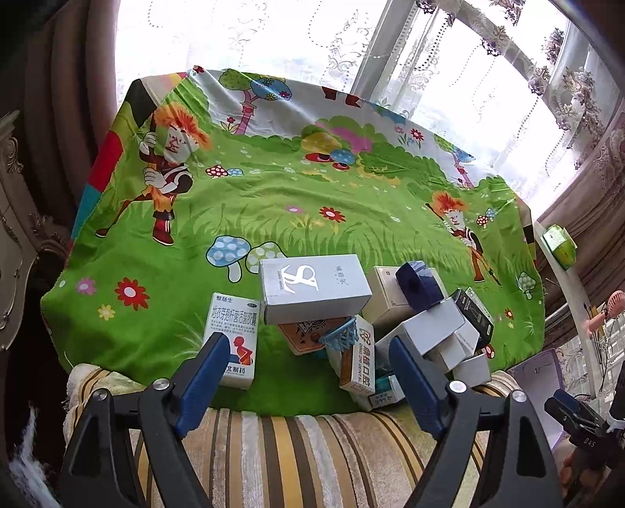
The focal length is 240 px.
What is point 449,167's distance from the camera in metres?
0.55

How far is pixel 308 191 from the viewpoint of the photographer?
14.81 inches

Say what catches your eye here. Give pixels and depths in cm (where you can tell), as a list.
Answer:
- white logo [300, 276]: 18.3 cm
- green cartoon cloth [313, 204]: 36.6 cm
- white medicine box [234, 337]
- dark blue box [418, 281]: 21.5 cm
- pink fan [614, 309]
- striped cushion [297, 457]: 11.7 cm

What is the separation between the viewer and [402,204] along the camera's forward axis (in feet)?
1.48

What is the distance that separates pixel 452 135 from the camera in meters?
0.56

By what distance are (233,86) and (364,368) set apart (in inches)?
22.66

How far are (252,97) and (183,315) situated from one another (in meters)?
0.48

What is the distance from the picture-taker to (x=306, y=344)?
7.53 inches

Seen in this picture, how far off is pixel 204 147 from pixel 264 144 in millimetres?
125

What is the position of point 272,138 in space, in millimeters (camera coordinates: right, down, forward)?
(-72, -265, 430)

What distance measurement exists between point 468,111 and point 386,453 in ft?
2.71

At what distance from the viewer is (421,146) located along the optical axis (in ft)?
1.78

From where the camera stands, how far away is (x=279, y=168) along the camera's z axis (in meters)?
0.40

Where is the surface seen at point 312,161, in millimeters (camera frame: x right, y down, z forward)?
(8, -219, 450)

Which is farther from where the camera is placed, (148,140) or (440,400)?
(148,140)

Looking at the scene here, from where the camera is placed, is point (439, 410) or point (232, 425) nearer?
point (439, 410)

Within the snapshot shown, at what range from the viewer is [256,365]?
7.87 inches

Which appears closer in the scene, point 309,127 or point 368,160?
point 309,127
